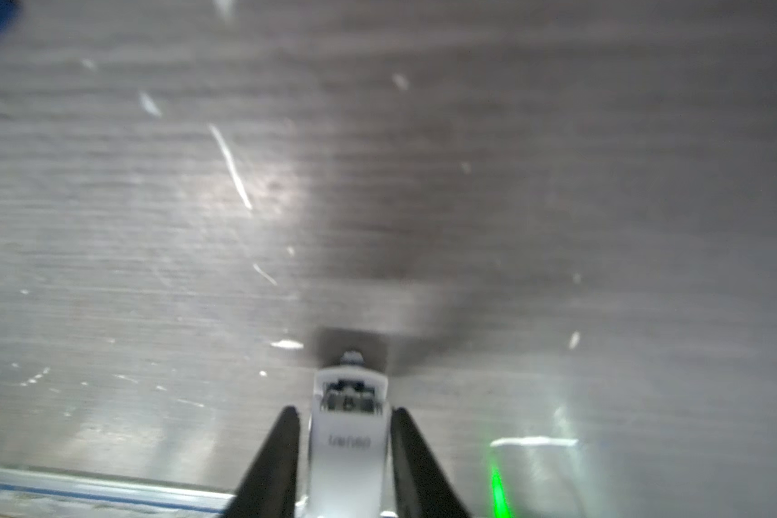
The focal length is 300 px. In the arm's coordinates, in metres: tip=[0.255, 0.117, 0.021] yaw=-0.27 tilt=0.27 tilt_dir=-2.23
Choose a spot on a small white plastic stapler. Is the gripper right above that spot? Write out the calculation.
Small white plastic stapler: at (349, 440)
Spot straight below the gripper: (355, 422)
Offset right in the picture ~ -0.001 m
Offset up in the picture ~ 0.009 m, after correcting for the viewing angle (in raw pixels, the point is below the landing spot)
Picture right, in the arm's axes = (cos(yaw), sin(yaw)) = (cos(-0.27), sin(-0.27)) = (0.964, -0.267)
Picture up, in the arm's axes = (-sin(yaw), cos(yaw)) = (0.267, 0.964)
Move = offset right * picture right + offset up * picture up = -0.001 * (0.964, -0.267) + 0.009 * (0.267, 0.964) = (0.001, 0.009) m
New position = tip + move = (0.255, 0.117) + (0.001, 0.009) = (0.256, 0.126) m
Distance to move = sqrt(0.001**2 + 0.009**2) = 0.009 m
Lined up (within 0.02 m)? 0.009 < 0.02, so yes
